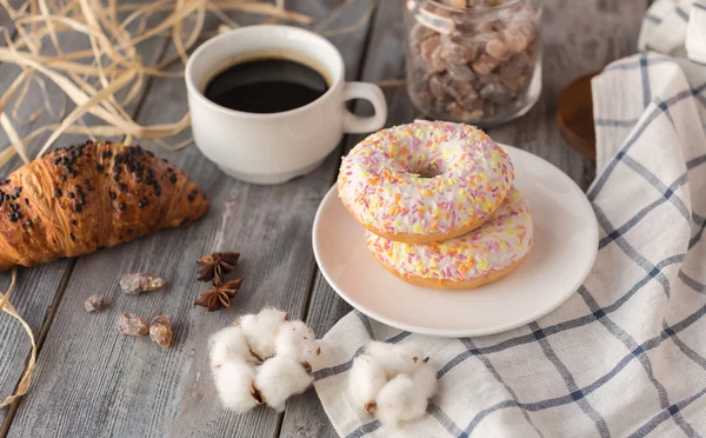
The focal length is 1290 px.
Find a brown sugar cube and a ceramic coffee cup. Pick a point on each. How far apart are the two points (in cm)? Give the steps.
Brown sugar cube: at (141, 283), depth ≈ 68.9 cm
Ceramic coffee cup: at (281, 128), depth ≈ 71.8 cm
Gap across the image ≈ 11.2 cm
Depth gap = 71.8 - 68.9 = 2.9 cm
Distance = √(gap across the image² + depth gap²) = √(11.2² + 2.9²) = 11.6 cm
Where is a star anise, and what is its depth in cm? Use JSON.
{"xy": [219, 294], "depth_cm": 67.8}
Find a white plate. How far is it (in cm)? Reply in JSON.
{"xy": [485, 302], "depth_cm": 65.3}
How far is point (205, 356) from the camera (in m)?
0.657
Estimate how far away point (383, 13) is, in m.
0.897
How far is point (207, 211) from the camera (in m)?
0.740
